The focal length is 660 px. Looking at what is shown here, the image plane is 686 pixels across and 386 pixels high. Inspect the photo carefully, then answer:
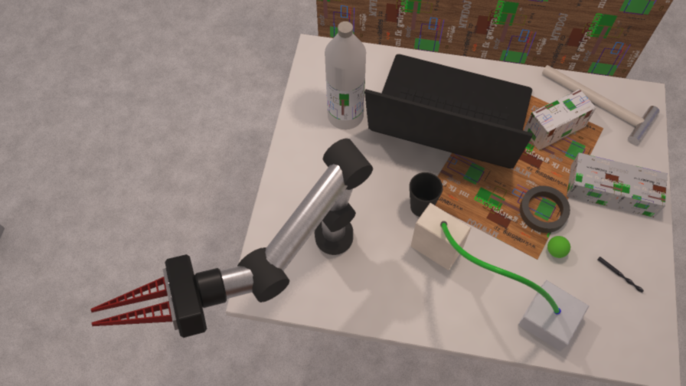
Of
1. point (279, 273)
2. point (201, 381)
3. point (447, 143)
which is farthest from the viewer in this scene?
point (201, 381)

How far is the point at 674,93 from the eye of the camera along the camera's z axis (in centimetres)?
260.1

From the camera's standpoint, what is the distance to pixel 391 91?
5.304 ft

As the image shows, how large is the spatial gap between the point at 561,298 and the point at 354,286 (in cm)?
42.2

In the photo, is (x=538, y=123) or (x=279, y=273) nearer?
(x=279, y=273)

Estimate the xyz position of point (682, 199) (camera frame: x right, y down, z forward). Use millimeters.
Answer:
(1230, 24, 2388)

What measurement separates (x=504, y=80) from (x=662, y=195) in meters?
0.454

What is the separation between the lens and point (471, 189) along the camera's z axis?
1505 millimetres

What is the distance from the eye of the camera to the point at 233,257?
2.293m

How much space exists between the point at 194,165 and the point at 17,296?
747 millimetres

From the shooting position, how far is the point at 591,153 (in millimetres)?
1548

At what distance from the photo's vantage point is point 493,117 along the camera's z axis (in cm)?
157.9

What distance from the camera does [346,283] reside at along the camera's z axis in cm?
140.4

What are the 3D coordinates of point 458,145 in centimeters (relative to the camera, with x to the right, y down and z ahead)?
(26.0, -10.8, 148.7)

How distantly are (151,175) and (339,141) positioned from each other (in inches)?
56.74

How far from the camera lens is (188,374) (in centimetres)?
211.1

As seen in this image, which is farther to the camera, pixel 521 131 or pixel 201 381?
pixel 201 381

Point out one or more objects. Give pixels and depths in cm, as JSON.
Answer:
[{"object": "cup", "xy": [424, 191], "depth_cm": 147.2}, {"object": "box", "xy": [617, 184], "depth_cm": 144.1}, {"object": "laptop", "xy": [455, 98], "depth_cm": 160.6}]
